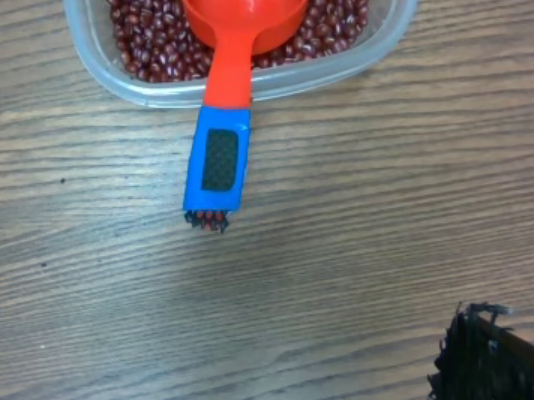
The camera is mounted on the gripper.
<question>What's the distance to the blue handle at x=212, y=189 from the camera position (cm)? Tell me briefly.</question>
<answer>From the viewpoint of this photo, the blue handle at x=212, y=189 is 19.4 centimetres away.</answer>
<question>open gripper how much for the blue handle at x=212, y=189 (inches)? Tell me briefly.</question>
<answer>In reality, the blue handle at x=212, y=189 is 0.9 inches wide.</answer>
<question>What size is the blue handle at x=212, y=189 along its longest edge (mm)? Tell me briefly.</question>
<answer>The estimate for the length of the blue handle at x=212, y=189 is 43 millimetres.</answer>
